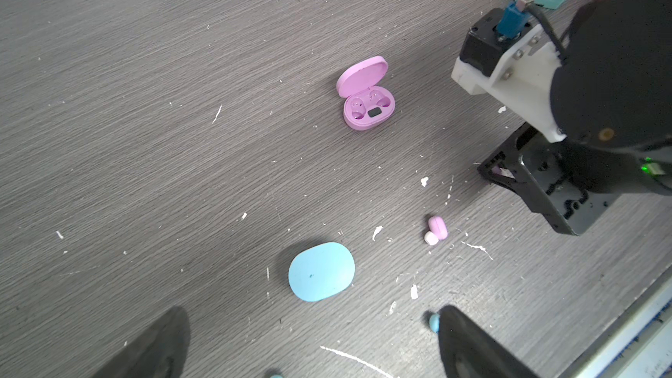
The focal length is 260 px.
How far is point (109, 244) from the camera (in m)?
0.25
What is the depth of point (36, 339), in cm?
22.1
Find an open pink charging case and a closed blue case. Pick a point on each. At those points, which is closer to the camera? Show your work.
Open pink charging case: at (368, 102), depth ≈ 28.4 cm
Closed blue case: at (321, 271), depth ≈ 22.1 cm
Comparison: 22.1 < 28.4
Closer: closed blue case
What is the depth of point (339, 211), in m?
0.27
